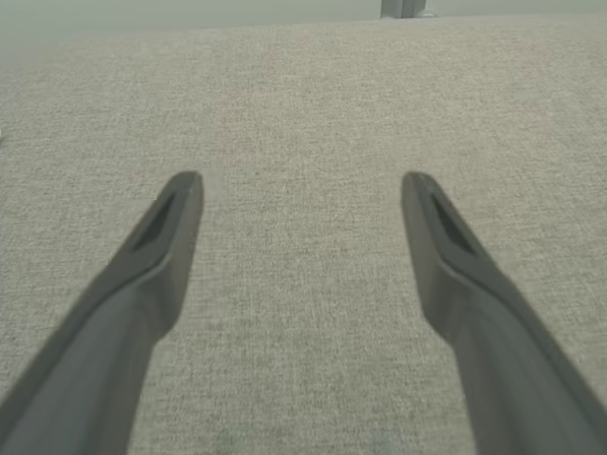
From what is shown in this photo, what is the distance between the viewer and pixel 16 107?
0.996 feet

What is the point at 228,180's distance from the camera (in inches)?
9.65

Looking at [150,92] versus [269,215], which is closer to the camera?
[269,215]

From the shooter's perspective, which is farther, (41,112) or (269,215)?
(41,112)

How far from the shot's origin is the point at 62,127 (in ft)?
0.93

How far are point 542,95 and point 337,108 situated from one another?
0.12 m

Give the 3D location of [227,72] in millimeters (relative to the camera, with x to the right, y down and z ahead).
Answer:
(-52, -105, 326)

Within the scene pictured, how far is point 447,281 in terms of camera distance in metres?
0.08

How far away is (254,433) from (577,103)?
25.2 centimetres

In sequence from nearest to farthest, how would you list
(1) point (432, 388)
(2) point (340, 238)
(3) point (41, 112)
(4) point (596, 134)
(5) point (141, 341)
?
(5) point (141, 341) < (1) point (432, 388) < (2) point (340, 238) < (4) point (596, 134) < (3) point (41, 112)

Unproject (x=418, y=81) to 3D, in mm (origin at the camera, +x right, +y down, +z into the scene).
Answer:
(73, -93, 309)

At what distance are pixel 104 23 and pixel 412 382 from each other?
0.69 metres

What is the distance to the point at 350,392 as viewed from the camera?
0.578ft

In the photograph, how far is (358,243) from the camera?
0.22 metres

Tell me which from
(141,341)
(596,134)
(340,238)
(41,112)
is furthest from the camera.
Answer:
(41,112)

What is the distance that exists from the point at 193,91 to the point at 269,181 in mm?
105

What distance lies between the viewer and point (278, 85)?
12.21 inches

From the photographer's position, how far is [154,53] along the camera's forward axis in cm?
35.9

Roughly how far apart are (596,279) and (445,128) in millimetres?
107

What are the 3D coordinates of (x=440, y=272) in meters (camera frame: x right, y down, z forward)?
(0.022, 0.007, 0.084)

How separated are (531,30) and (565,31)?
0.088 feet

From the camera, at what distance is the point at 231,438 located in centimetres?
16.8

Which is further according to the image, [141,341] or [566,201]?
[566,201]
